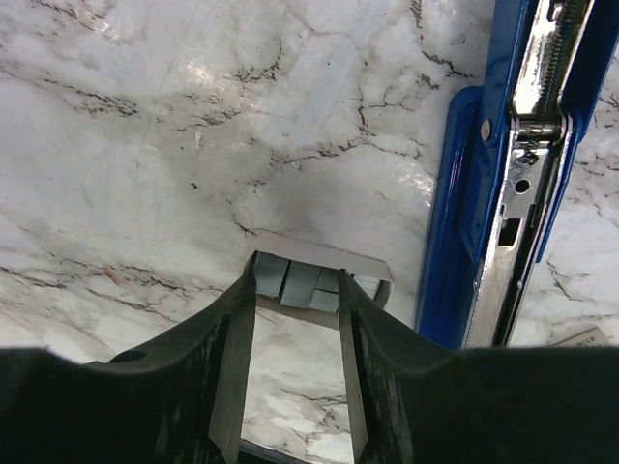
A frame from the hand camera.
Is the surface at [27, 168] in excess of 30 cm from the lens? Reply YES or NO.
NO
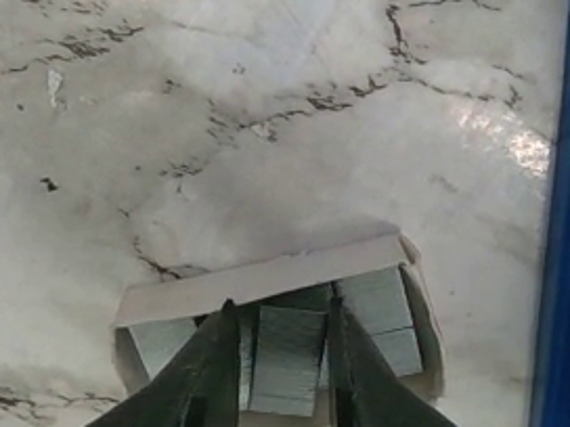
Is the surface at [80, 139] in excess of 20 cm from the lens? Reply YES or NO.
NO
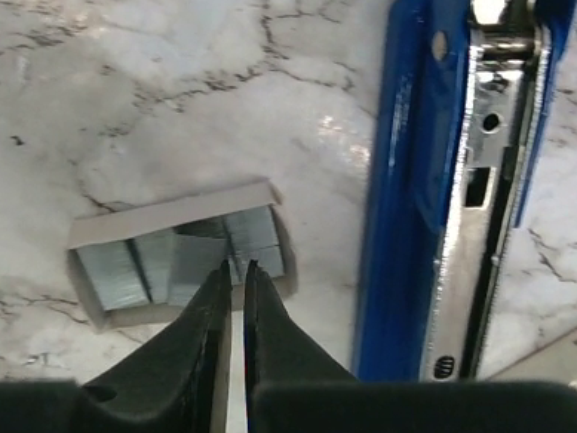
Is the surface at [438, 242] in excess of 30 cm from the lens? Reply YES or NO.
NO
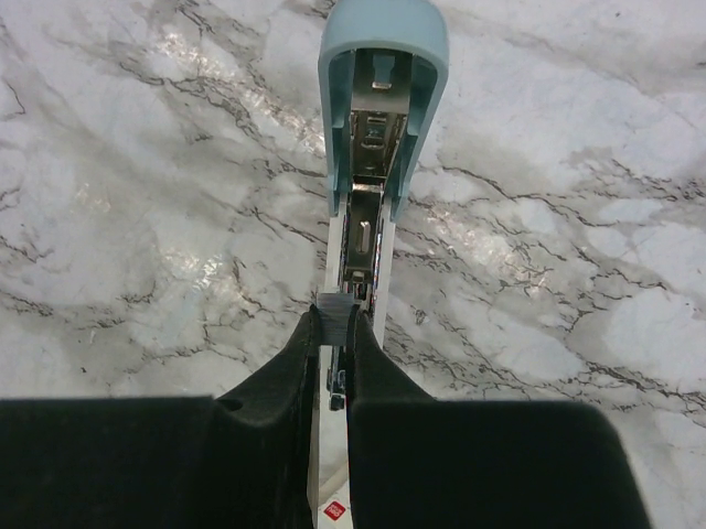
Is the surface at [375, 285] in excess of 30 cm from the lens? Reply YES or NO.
NO
